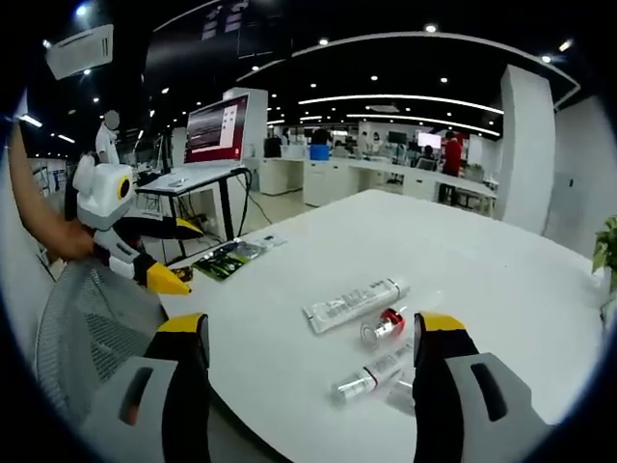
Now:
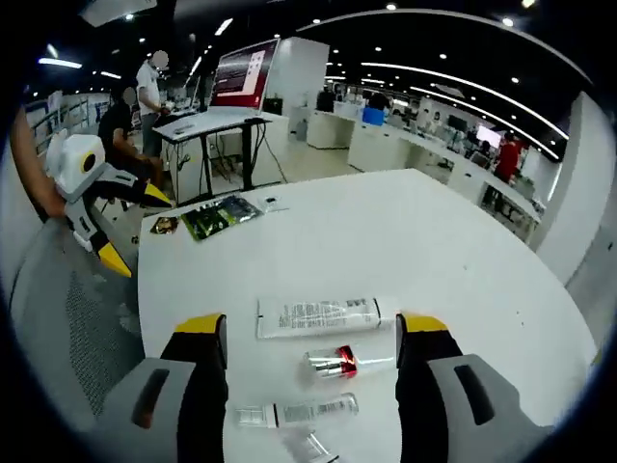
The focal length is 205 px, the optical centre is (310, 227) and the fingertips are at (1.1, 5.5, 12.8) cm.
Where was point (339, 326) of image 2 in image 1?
[374, 302]
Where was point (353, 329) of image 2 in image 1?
[384, 302]
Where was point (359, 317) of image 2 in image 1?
[385, 294]
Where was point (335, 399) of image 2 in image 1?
[402, 345]
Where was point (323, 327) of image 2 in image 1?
[362, 306]
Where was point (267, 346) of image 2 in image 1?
[327, 336]
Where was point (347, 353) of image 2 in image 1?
[391, 311]
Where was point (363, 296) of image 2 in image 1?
[380, 279]
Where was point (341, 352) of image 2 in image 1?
[387, 312]
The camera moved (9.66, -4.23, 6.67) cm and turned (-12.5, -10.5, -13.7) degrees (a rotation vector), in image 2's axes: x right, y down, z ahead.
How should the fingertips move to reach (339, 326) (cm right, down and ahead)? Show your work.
Same point in image 1: (374, 302)
Lens distortion: small
Without the rotation = (374, 302) rotated by (12.5, 10.5, 13.7) degrees = (397, 275)
Parallax in x = 397 - 339 = 58 px
Pixels from centre = 397 - 310 = 87 px
Depth = (focal length * move right - pixels from centre * move ahead) / parallax = (205 * 9.66 - 87 * 6.67) / 58 = (1980.3 - 580.29) / 58 = 1400.01 / 58 = 24.1 cm
Right of the camera ≈ 3.8 cm
Down from the camera ≈ 12.8 cm
Offset = (right, down, depth) - fingertips = (3.8, 12.8, 24.1) - (1.1, 5.5, 12.8) = (2.7, 7.3, 11.3) cm
Between the fingers? no
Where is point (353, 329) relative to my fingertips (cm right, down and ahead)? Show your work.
Same point in image 1: (384, 302)
Lens distortion: small
Without the rotation = (384, 302) rotated by (12.5, 10.5, 13.7) degrees = (408, 278)
Parallax in x = 408 - 353 = 55 px
Pixels from centre = 408 - 310 = 98 px
Depth = (focal length * move right - pixels from centre * move ahead) / parallax = (205 * 9.66 - 98 * 6.67) / 55 = (1980.3 - 653.66) / 55 = 1326.64 / 55 = 24.1 cm
Right of the camera ≈ 5.7 cm
Down from the camera ≈ 13.3 cm
Offset = (right, down, depth) - fingertips = (5.7, 13.3, 24.1) - (1.1, 5.5, 12.8) = (4.6, 7.8, 11.3) cm
Between the fingers? no
